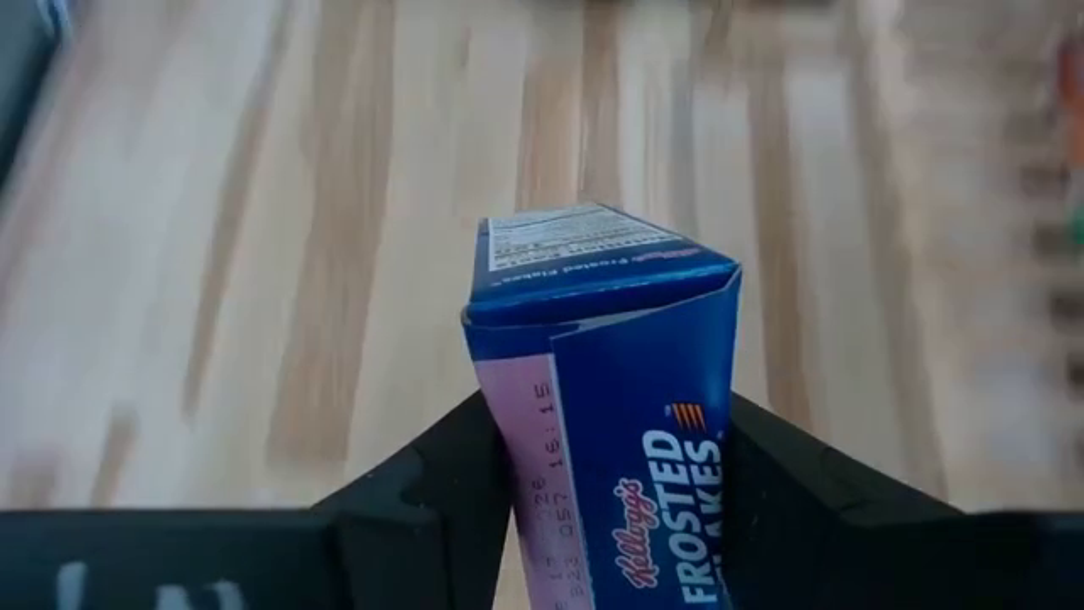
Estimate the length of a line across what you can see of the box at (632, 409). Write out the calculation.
Actual size ≈ 3.4 cm
Opposite edges: (488, 403), (726, 413)
Size in the image = √((726 - 488)² + (413 - 403)²) = 238 px
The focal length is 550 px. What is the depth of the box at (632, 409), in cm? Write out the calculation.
Depth = focal length × actual size / size in the image = 550 × 3.4 / 238 = 7.9 cm
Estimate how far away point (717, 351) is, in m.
0.076
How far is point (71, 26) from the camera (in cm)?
37.8
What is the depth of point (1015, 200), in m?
0.423
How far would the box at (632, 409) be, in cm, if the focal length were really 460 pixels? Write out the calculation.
Depth = focal length × actual size / size in the image = 460 × 3.4 / 238 = 6.6 cm
